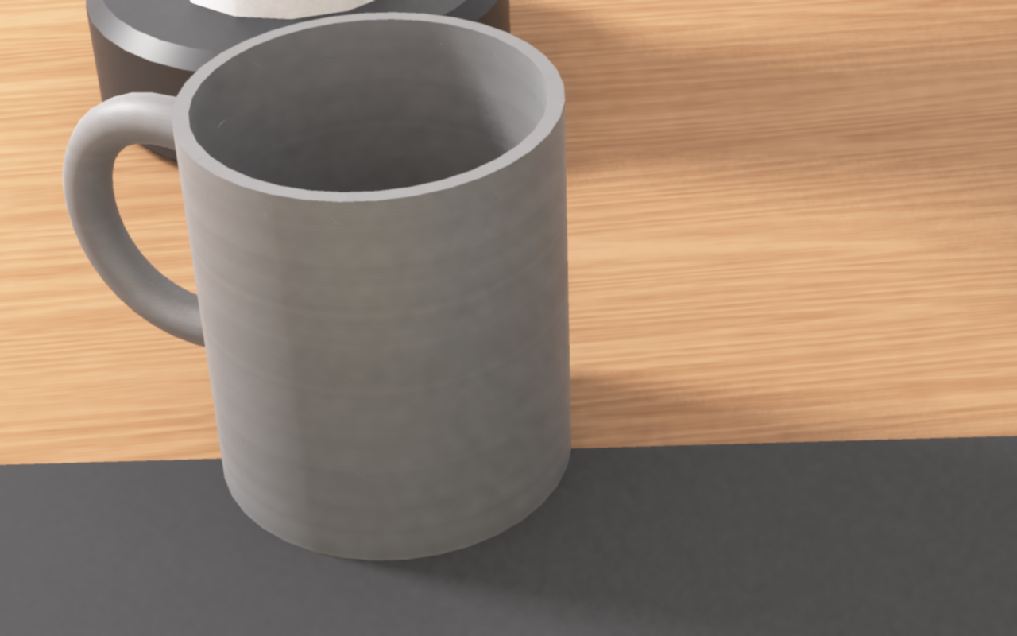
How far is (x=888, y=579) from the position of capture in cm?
36.3

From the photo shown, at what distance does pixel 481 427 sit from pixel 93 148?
97mm

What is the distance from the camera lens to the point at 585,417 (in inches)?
16.12

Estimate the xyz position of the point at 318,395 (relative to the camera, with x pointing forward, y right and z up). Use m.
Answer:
(0.352, -0.034, -0.014)

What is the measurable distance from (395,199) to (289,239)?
20 mm

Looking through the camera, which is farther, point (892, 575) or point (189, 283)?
point (189, 283)

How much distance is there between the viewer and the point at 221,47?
47.8cm

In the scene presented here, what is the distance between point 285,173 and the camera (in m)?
0.394

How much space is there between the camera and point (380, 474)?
0.360 metres

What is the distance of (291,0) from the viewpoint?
48.7 centimetres

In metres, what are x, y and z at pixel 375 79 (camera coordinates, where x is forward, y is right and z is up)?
(0.390, -0.026, 0.047)

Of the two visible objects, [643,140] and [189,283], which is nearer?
[189,283]

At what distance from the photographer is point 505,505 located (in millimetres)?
375

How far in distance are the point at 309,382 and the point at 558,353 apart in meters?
0.050

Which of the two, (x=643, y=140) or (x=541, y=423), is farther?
(x=643, y=140)

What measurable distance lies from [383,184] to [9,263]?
0.112 m

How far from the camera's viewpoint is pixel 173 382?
0.424 meters

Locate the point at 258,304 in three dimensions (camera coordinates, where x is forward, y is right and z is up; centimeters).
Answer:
(34.6, -4.4, 0.2)

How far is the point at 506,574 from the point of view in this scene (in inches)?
14.49

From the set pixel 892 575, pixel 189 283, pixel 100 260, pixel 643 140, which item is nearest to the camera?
pixel 892 575

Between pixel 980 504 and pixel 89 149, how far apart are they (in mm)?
187

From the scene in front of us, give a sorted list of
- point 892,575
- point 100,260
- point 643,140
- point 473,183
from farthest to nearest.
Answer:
point 643,140, point 100,260, point 892,575, point 473,183

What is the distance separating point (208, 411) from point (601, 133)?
0.144 meters
